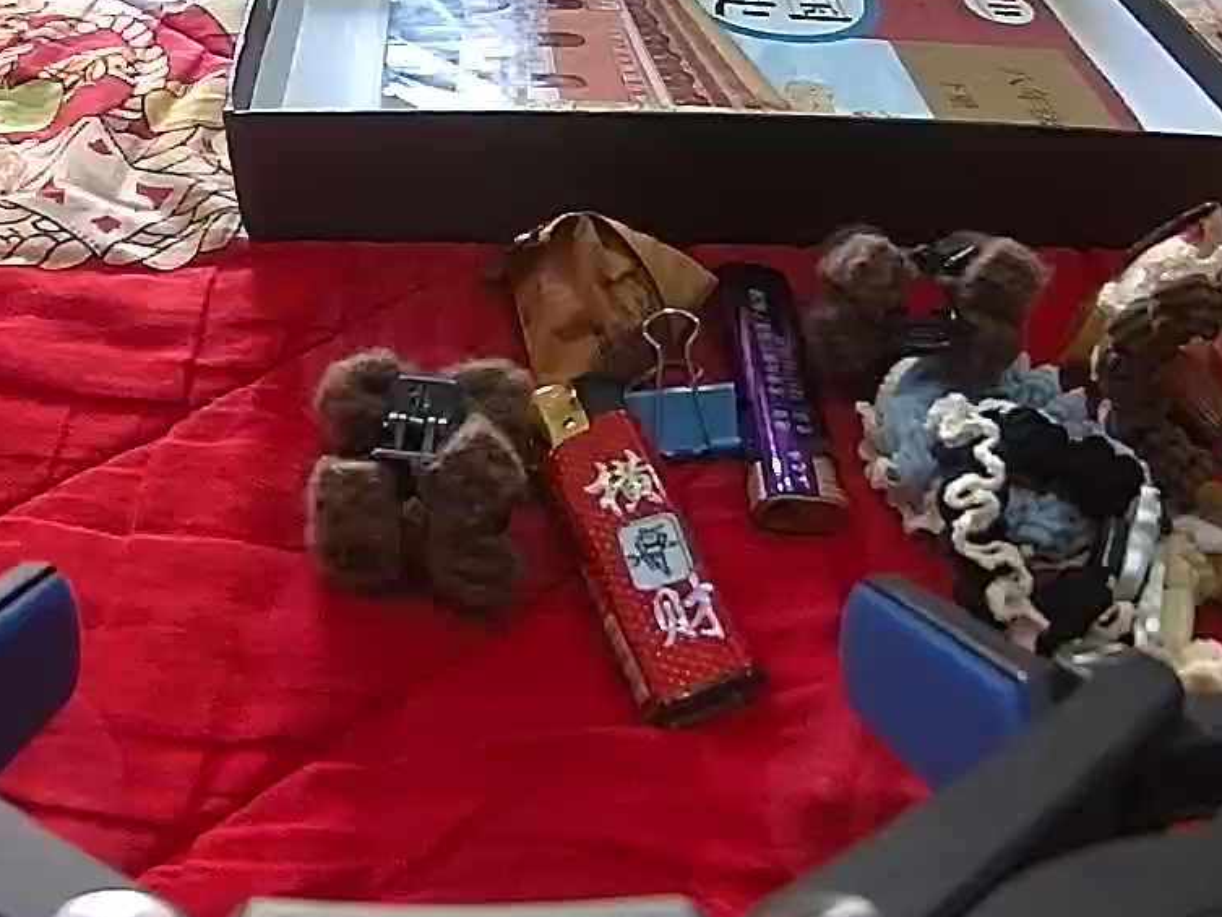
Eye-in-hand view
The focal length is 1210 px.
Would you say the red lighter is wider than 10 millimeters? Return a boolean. true
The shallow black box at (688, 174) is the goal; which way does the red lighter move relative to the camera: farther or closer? farther
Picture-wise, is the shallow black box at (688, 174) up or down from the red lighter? up
